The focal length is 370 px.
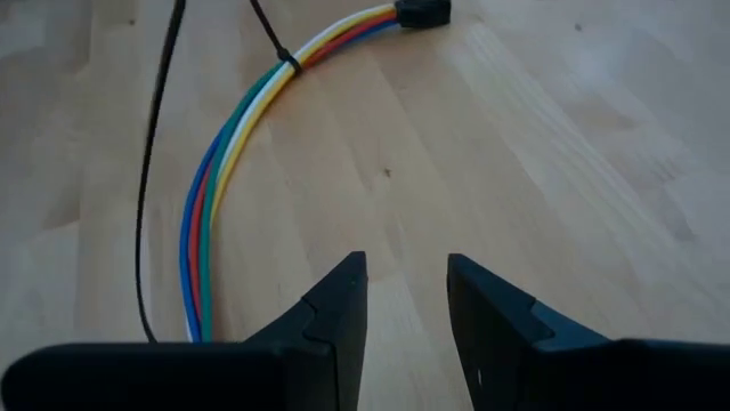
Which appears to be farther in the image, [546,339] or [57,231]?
[57,231]

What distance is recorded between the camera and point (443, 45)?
277 mm

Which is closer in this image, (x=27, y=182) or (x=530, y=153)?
(x=530, y=153)

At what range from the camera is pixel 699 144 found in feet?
0.69

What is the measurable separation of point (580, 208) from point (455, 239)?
0.07 meters

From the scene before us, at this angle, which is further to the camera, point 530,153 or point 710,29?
point 710,29

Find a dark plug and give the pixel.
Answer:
(422,15)

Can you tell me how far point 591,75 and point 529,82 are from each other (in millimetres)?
41

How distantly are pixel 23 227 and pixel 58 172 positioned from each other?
0.04m

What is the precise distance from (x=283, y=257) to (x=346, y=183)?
57 millimetres

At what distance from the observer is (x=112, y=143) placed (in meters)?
0.26

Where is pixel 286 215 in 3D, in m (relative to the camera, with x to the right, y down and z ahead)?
(-0.046, 0.005, 0.216)

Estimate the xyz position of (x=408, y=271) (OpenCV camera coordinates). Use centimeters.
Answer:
(2.2, 3.3, 19.0)

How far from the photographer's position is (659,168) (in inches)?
8.01

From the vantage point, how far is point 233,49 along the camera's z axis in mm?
301

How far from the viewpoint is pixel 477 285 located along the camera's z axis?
81 millimetres

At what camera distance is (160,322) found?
0.630 ft

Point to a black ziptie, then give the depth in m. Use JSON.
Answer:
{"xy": [291, 62], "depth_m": 0.266}

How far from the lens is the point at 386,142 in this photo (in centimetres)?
23.5
